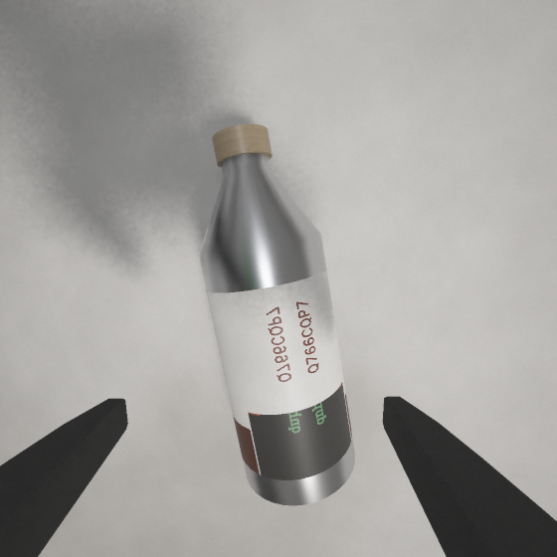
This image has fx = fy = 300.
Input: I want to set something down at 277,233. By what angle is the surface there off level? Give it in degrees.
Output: about 37 deg
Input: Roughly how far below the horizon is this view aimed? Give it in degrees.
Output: about 79 deg
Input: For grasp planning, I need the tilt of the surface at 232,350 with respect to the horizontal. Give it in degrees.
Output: about 35 deg
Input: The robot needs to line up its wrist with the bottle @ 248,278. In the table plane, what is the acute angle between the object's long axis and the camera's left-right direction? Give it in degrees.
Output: about 80 deg
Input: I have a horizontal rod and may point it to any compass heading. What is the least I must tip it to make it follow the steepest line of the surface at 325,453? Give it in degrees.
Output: about 32 deg
